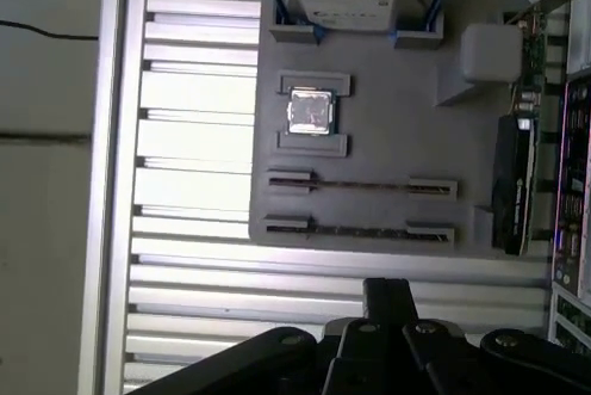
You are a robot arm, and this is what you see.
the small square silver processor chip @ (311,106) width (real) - 3.5cm
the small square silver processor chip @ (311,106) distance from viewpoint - 36.1cm
